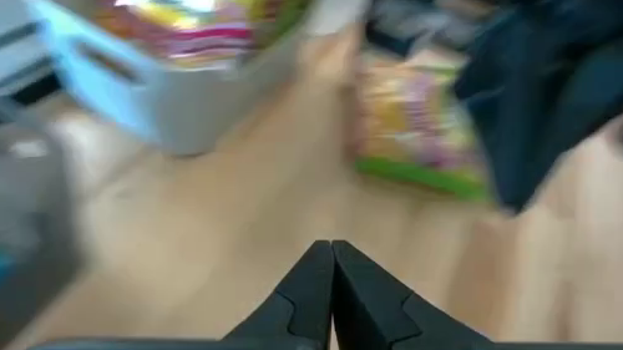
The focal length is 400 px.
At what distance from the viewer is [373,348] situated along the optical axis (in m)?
0.07

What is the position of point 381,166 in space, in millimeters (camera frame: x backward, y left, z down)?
(-312, -53, -6)

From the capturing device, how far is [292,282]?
77 mm

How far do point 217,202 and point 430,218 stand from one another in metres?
0.16

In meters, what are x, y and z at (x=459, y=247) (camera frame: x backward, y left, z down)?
(-0.292, -0.106, 0.052)

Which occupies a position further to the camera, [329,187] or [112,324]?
[329,187]

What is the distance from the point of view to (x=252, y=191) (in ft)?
0.94

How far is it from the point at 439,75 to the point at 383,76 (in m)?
0.06

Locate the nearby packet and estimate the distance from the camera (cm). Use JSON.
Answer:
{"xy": [414, 131], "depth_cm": 32.2}

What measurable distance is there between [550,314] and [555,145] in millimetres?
164

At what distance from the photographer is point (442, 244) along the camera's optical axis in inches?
11.45

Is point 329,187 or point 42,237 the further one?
point 329,187

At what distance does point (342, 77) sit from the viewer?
401 millimetres

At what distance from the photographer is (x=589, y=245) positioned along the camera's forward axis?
0.32 metres

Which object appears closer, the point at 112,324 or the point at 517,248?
the point at 112,324

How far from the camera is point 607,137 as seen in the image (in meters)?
0.43

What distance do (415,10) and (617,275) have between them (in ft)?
0.85

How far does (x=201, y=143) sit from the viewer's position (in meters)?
0.29
